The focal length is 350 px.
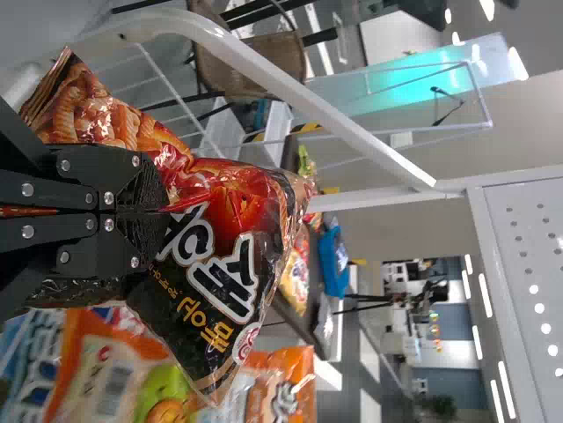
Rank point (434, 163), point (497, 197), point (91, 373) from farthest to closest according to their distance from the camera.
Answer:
point (434, 163) > point (497, 197) > point (91, 373)

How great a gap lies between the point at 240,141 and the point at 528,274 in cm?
233.3

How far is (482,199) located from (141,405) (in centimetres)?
35.0

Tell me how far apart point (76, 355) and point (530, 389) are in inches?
13.48

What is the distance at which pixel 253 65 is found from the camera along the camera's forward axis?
0.900 feet

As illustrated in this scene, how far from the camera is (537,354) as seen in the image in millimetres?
258

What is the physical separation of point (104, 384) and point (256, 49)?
190.9 cm

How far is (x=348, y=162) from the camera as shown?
6.304 feet

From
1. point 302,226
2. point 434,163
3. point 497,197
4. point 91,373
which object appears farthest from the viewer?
point 434,163

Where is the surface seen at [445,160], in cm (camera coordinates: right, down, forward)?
(83.3, -25.4, 179.7)

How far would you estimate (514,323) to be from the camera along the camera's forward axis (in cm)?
27.5

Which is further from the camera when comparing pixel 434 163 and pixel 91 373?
pixel 434 163

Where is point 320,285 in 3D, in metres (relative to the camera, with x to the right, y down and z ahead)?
(0.158, 0.345, 1.564)

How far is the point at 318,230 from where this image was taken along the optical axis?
5.331 ft

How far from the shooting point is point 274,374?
29.2 centimetres

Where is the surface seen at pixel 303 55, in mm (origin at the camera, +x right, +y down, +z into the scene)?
(100, -832, 1870)

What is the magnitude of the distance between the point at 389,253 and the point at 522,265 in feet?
6.750

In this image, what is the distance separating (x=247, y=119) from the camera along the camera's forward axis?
2781 millimetres

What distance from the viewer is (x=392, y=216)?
2022 millimetres

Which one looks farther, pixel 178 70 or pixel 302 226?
pixel 178 70

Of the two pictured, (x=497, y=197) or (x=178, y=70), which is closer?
(x=497, y=197)

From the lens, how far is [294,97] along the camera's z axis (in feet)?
0.960

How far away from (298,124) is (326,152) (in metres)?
0.561
